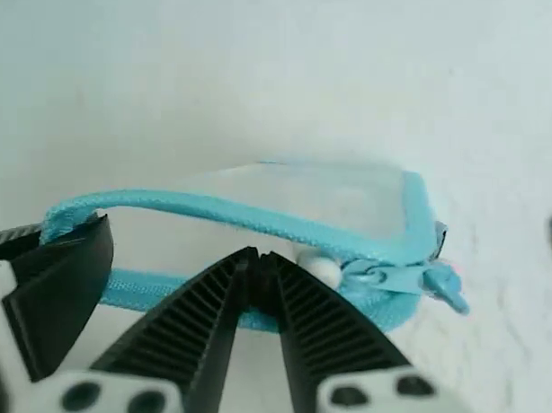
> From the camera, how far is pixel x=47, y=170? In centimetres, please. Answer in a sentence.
From where the picture was taken, pixel x=47, y=170 is about 36.5 centimetres away.
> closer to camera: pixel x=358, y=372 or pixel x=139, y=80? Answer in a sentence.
Of the two, pixel x=358, y=372 and pixel x=139, y=80, the one nearest the camera is pixel x=358, y=372.
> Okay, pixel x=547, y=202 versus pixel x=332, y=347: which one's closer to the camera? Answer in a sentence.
Depth-wise, of pixel x=547, y=202 and pixel x=332, y=347, the nearer is pixel x=332, y=347.
